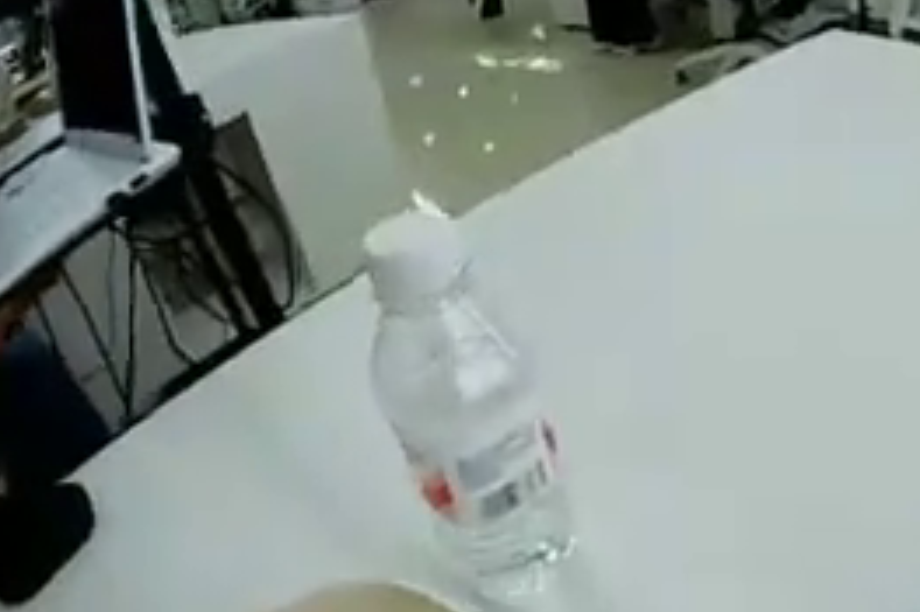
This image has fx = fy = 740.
1. I'm curious how wide the bottle at [456, 382] is. Report lengths in mm. Reply in plain English.
To grasp the bottle at [456, 382], the gripper must open about 52mm.
2. How far is the bottle at [456, 382] from me, looking through this camera? Report lengths in mm. Reply in plain English.
Relative to the camera, the bottle at [456, 382] sits at a depth of 250mm.
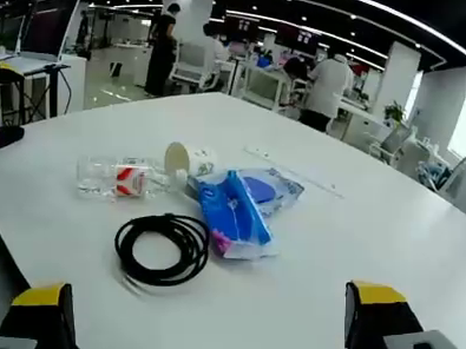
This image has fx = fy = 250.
3. How far is the paper cup at [191, 159] from me, looking through this camera? Report lengths in mm. Reply in plain English.
Relative to the camera, the paper cup at [191, 159] sits at a depth of 419mm.
